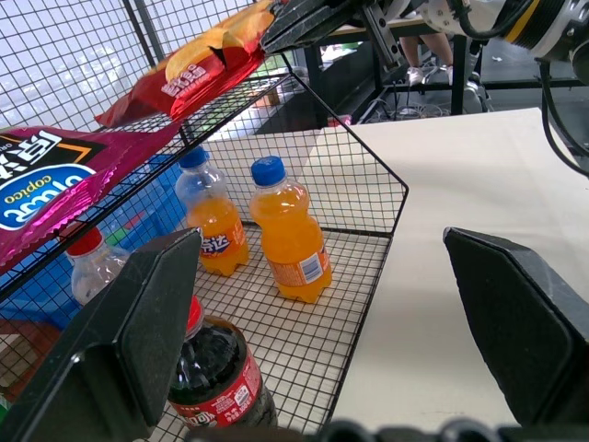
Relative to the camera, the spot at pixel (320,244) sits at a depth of 13.8 inches.
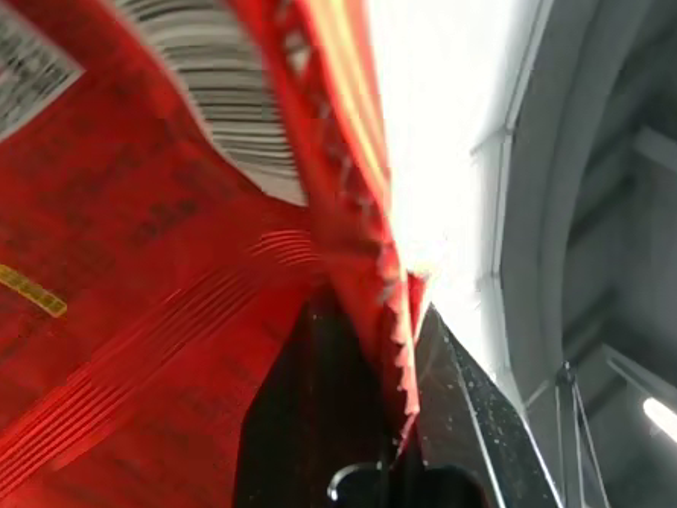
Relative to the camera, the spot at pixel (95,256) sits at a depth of 3.9 inches.
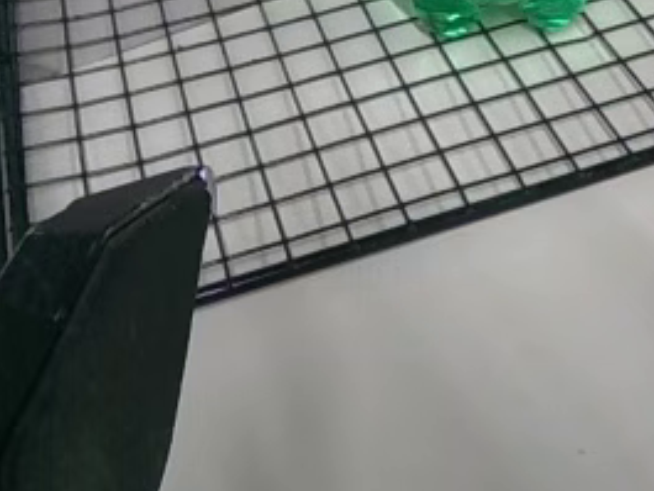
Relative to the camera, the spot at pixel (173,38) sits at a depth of 9.6 inches.
